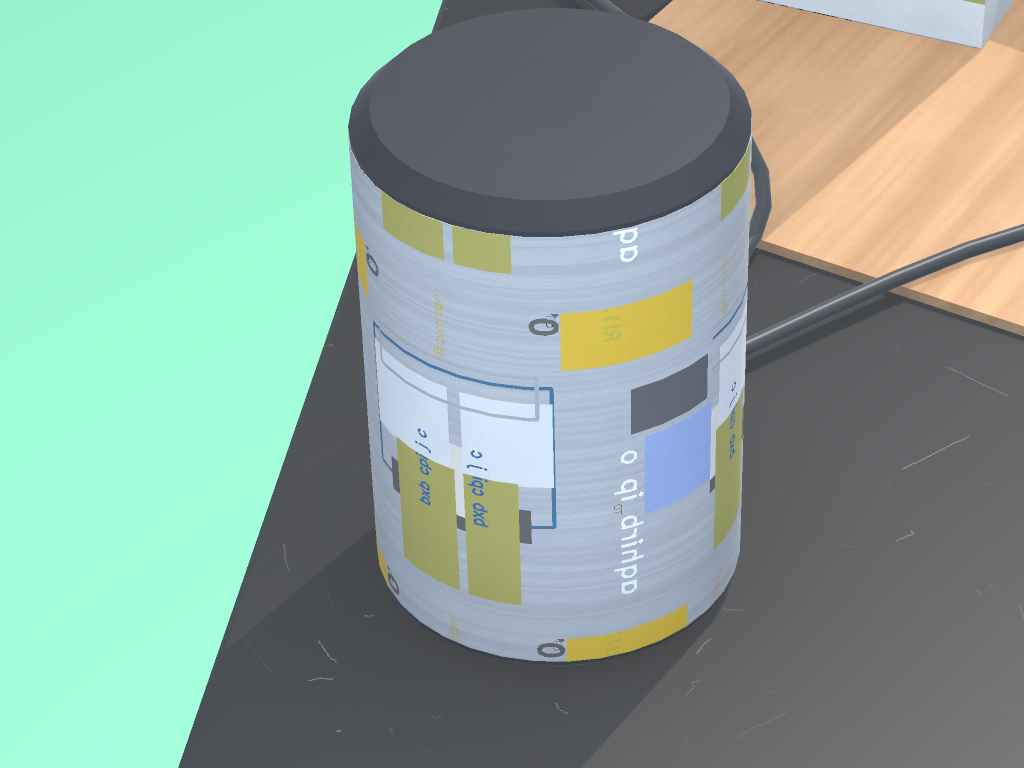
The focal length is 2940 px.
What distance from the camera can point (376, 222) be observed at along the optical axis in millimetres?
530

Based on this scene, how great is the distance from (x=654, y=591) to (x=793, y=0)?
25.0cm

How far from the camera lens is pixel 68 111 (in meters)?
1.876

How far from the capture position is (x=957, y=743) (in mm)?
558

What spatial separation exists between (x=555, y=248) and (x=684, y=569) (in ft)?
0.283

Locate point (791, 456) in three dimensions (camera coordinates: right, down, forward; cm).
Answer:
(6.0, 1.5, 62.8)

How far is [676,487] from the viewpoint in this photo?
555 mm

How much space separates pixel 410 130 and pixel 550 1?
261mm

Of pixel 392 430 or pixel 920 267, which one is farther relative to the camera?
pixel 920 267

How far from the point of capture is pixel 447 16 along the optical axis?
77.8 centimetres

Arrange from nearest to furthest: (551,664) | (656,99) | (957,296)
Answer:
(656,99) < (551,664) < (957,296)

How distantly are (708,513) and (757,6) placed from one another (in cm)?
24.2

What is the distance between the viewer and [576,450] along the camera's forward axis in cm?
54.0

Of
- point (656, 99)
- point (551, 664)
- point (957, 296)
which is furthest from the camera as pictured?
point (957, 296)

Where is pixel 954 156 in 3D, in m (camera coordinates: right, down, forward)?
(0.107, -0.055, 0.714)

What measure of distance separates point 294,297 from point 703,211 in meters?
1.197

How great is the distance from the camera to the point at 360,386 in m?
0.651

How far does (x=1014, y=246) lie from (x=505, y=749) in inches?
7.81

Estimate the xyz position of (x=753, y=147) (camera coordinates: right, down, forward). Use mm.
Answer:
(58, -57, 712)

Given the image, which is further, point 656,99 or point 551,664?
point 551,664

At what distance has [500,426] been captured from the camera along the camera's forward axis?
1.765ft

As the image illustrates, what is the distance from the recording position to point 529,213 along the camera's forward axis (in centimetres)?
51.1
